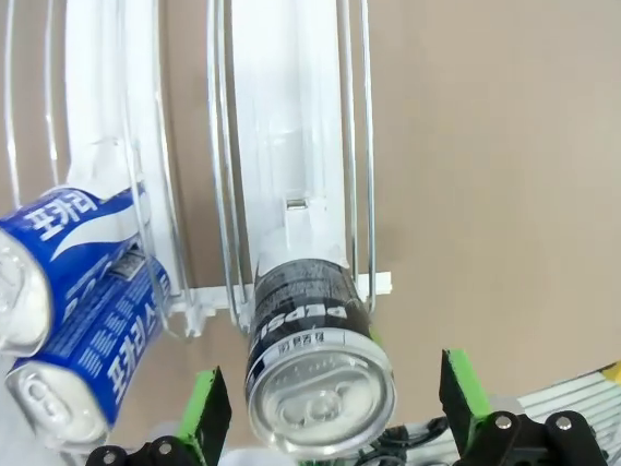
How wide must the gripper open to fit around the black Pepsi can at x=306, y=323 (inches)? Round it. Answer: Looks like 2 in.
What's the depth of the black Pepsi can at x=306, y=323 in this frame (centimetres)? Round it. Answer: It's roughly 14 cm from the lens.
